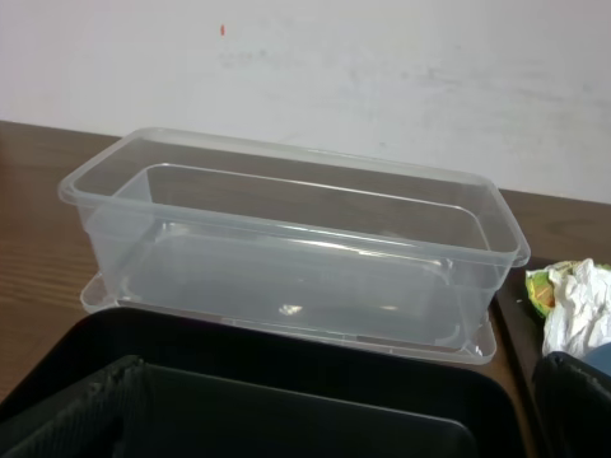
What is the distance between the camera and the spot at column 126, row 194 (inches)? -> Approximately 13.9 inches.
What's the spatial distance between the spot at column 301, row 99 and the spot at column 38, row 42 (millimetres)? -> That's roughly 369 millimetres.
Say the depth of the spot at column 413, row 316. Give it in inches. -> That's 12.3 inches.
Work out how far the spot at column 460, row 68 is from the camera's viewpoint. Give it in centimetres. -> Maybe 53.1 centimetres.
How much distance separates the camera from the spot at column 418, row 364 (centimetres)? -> 26.0 centimetres from the camera.
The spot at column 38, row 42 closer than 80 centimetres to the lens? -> yes
